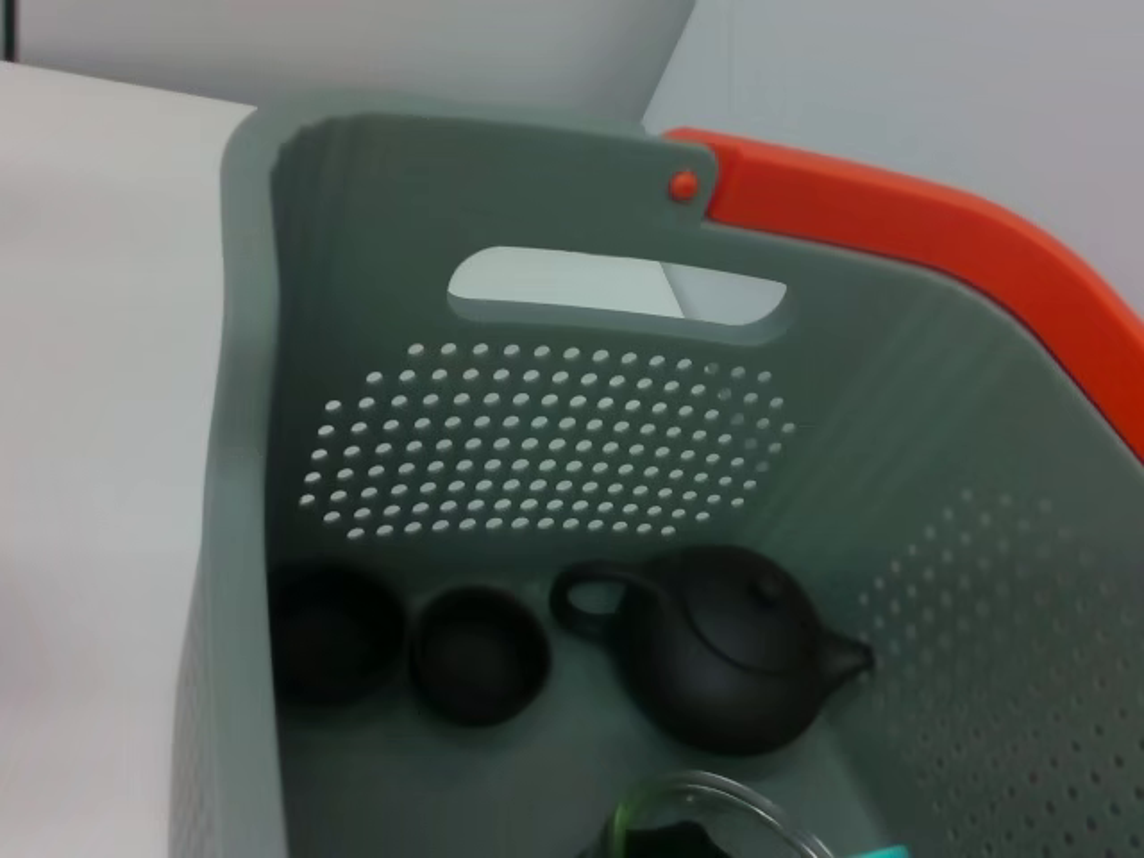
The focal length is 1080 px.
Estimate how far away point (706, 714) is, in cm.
36.7
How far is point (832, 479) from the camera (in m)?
0.393
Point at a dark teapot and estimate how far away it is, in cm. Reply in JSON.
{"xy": [724, 653], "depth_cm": 36.5}
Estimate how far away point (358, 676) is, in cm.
34.5
